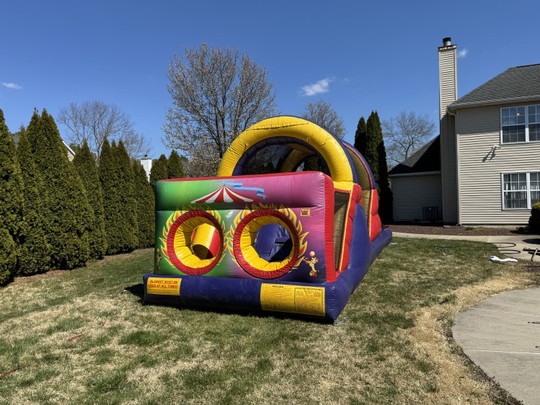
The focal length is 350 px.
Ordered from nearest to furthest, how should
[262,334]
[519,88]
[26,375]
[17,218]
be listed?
[26,375] < [262,334] < [17,218] < [519,88]

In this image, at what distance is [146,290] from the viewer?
205 inches

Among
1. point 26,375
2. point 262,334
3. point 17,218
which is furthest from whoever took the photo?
point 17,218

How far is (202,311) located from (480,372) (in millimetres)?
3369

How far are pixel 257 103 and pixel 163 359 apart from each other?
55.3 ft

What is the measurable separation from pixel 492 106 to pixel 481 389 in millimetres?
14717

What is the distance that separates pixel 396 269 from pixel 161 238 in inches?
186

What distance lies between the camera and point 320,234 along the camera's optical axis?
14.7ft

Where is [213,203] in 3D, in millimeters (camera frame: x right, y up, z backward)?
(-804, -15, -5028)

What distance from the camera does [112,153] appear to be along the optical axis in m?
10.6

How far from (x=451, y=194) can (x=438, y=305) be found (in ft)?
42.2

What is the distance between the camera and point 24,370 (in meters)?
3.28

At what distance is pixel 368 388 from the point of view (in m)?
2.83

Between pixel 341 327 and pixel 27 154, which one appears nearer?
pixel 341 327

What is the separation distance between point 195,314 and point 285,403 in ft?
8.01

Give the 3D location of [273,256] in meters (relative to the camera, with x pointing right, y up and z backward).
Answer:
(0.06, -0.94, -6.18)

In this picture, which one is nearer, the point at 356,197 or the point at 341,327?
the point at 341,327

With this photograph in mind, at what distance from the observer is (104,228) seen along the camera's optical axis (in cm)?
996

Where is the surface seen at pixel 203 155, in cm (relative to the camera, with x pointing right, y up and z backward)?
(-354, 252, -1875)

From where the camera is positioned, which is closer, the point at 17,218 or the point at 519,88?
the point at 17,218

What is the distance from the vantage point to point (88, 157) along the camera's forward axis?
9856 millimetres

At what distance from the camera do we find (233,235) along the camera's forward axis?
16.0 feet

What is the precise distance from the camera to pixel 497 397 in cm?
260
